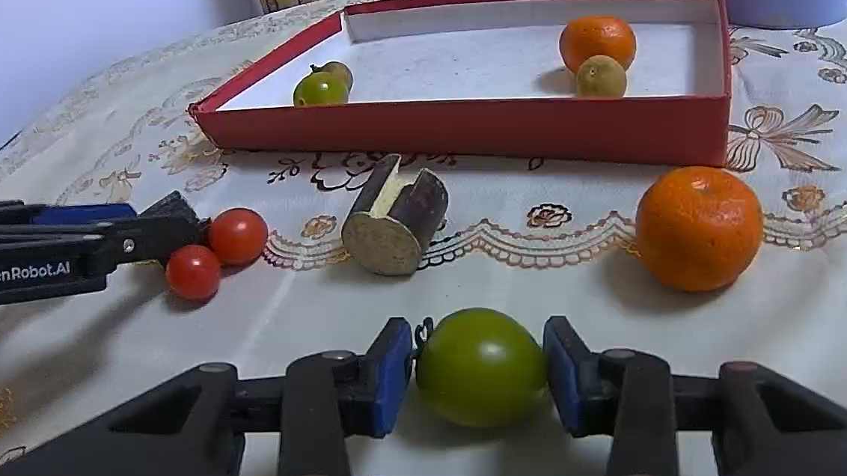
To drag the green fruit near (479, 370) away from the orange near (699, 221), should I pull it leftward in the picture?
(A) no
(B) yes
B

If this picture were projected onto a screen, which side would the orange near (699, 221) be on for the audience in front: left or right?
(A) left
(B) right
B

